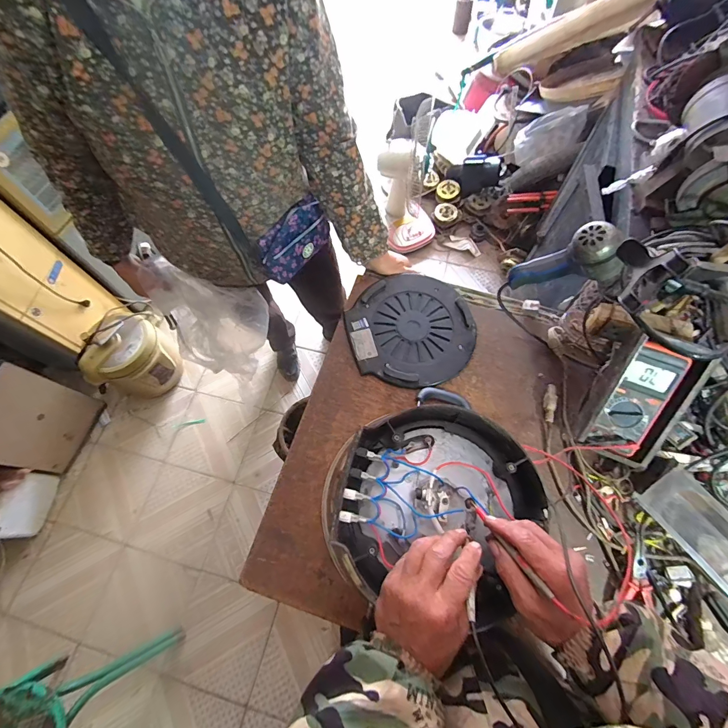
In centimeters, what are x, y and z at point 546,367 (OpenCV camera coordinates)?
(33.8, 0.7, 68.5)

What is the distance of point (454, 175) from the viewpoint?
72.90 inches

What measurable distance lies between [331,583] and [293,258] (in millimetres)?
594

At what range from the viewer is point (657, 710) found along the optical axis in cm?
30.1

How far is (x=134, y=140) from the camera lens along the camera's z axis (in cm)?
51.5

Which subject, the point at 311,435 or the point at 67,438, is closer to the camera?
the point at 311,435

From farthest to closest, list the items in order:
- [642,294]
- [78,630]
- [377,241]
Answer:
[78,630] → [377,241] → [642,294]

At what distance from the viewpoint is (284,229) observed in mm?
720

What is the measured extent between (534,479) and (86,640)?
142.8cm

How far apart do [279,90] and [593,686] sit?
76.4 cm

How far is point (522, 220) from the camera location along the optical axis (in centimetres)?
172.3

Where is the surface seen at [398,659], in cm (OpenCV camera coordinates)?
(3.2, 27.7, 34.5)

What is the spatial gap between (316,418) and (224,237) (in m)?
0.37

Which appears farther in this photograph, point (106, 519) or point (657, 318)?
point (106, 519)

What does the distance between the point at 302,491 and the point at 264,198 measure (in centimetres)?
50.5

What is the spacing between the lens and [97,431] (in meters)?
1.39

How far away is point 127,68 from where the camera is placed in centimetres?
47.0

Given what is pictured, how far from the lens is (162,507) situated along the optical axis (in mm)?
1305

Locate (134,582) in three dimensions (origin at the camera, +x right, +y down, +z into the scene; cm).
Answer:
(-74.8, 71.3, 120.4)

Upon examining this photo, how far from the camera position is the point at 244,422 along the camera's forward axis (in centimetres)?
141.5

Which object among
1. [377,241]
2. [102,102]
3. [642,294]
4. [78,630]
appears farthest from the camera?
[78,630]

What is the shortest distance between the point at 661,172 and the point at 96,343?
1.62m

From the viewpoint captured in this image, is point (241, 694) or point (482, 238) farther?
point (482, 238)
